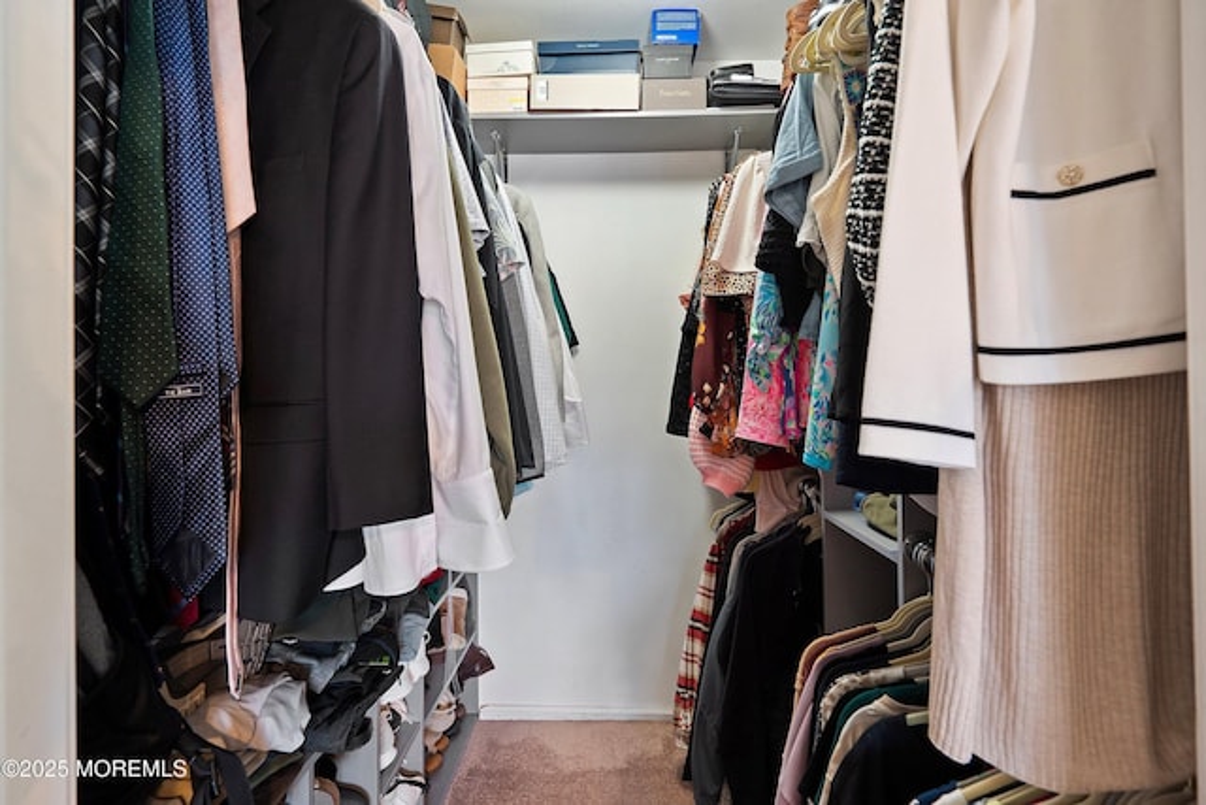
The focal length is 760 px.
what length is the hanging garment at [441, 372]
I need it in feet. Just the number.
2.7
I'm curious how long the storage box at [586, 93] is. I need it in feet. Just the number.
1.0
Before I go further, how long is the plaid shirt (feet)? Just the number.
2.4
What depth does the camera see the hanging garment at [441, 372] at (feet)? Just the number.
3.8
